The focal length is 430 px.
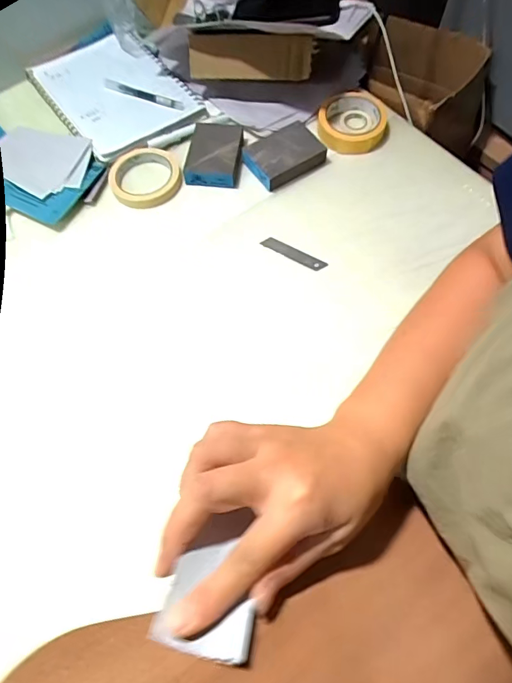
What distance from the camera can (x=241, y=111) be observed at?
26.23 inches

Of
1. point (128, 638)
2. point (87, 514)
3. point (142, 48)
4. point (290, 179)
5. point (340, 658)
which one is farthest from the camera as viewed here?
point (142, 48)

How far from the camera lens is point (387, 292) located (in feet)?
1.81

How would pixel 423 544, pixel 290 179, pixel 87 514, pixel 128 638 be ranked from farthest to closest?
pixel 290 179
pixel 87 514
pixel 423 544
pixel 128 638

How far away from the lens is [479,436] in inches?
7.74

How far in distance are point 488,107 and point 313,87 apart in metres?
0.32

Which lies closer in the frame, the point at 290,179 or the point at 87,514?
the point at 87,514

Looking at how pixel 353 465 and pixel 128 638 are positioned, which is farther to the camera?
pixel 353 465

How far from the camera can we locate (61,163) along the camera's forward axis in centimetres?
62.9

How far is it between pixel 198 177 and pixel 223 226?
0.08 metres

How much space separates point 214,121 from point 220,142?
41 millimetres

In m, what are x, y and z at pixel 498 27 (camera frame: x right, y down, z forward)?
(0.357, -0.462, 0.639)

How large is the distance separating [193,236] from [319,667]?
1.641ft

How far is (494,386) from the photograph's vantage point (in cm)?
19.4

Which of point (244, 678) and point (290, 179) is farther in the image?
point (290, 179)

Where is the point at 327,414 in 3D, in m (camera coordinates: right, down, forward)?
(0.093, 0.096, 0.568)

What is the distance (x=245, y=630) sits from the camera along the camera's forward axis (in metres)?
0.20

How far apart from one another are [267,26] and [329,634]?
0.66 metres

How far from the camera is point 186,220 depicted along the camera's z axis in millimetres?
600

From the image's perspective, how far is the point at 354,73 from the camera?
0.65 m

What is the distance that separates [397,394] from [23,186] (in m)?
0.59

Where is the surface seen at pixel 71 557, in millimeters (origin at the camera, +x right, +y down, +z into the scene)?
(-223, 262, 526)

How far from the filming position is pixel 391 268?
1.838 feet
